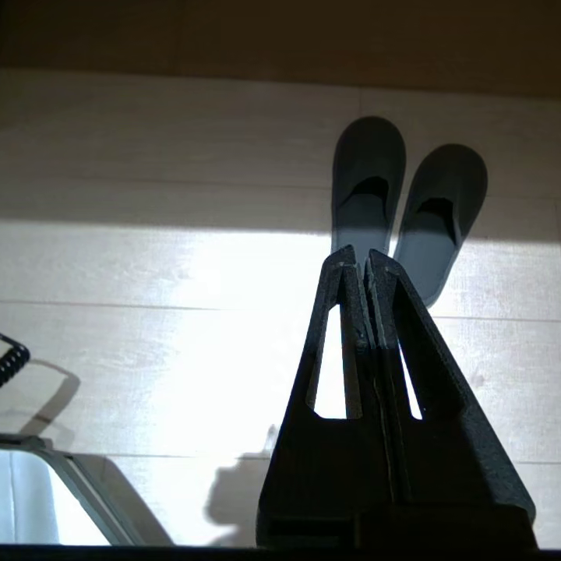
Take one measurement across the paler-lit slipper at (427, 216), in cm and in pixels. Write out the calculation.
Real size ~ 9.9 cm
Opposite edges: (406, 207), (466, 235)
Size in the image = sqrt((466 - 406)**2 + (235 - 207)**2) = 66 px
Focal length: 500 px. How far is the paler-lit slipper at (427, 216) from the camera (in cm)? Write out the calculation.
Depth = focal length * real size / size in the image = 500 * 9.9 / 66 = 75.0 cm
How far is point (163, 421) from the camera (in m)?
0.65
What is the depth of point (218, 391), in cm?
66.8
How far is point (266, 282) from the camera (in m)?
0.72
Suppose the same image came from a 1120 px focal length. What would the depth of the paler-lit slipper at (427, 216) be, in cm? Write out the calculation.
Depth = focal length * real size / size in the image = 1120 * 9.9 / 66 = 168.0 cm
